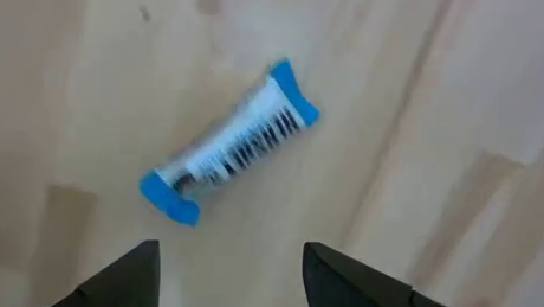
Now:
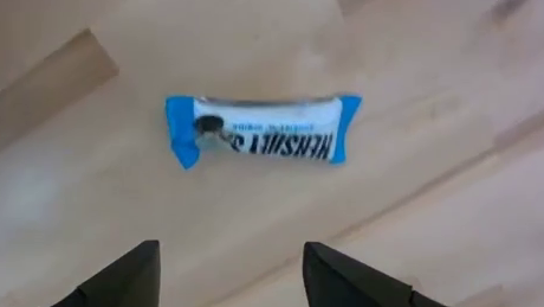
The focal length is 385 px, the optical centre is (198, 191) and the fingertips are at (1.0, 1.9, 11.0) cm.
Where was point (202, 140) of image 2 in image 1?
[189, 196]
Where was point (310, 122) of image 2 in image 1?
[257, 115]
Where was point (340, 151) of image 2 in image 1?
[308, 111]
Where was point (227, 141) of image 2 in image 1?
[207, 183]
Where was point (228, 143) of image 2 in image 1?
[209, 184]
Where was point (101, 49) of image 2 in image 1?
[70, 190]
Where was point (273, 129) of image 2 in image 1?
[233, 145]
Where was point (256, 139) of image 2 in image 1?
[226, 164]
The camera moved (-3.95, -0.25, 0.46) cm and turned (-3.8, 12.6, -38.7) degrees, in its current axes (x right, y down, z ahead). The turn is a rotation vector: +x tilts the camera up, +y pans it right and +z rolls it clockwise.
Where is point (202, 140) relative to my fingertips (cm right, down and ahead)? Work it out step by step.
Same point in image 1: (189, 196)
Lens distortion: small
With the camera's turn undone = (189, 196) rotated by (3.8, -12.6, 38.7) degrees = (116, 137)
Shift in x = 116 - 202 = -86 px
Pixels from centre = 116 - 198 = -82 px
Depth = (focal length * move right - pixels from centre * move ahead) / shift = (385 * (-3.95) - (-82) * 0.46) / (-86) = (-1520.75 - (-37.72)) / (-86) = -1483.03 / (-86) = 17.2 cm
Right of the camera = (x - centre x) * depth / focal length = (202 - 198) * 17.2 / 385 = 0.2 cm
Down from the camera = (y - centre y) * depth / focal length = (140 - 191) * 17.2 / 385 = -2.3 cm
From the fingertips = (right, down, depth) - fingertips = (0.2, -2.3, 17.2) - (1.0, 1.9, 11.0) = (-0.8, -4.2, 6.2) cm
Between the fingers? no
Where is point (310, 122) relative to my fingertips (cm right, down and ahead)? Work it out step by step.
Same point in image 1: (257, 115)
Lens distortion: small
With the camera's turn undone = (257, 115) rotated by (3.8, -12.6, 38.7) degrees = (221, 118)
Shift in x = 221 - 310 = -89 px
Pixels from centre = 221 - 198 = 23 px
Depth = (focal length * move right - pixels from centre * move ahead) / shift = (385 * (-3.95) - 23 * 0.46) / (-89) = (-1520.75 - 10.58) / (-89) = -1531.33 / (-89) = 17.2 cm
Right of the camera = (x - centre x) * depth / focal length = (310 - 198) * 17.2 / 385 = 5.0 cm
Down from the camera = (y - centre y) * depth / focal length = (122 - 191) * 17.2 / 385 = -3.1 cm
From the fingertips = (right, down, depth) - fingertips = (5.0, -3.1, 17.2) - (1.0, 1.9, 11.0) = (4.0, -5.0, 6.2) cm
Between the fingers? no
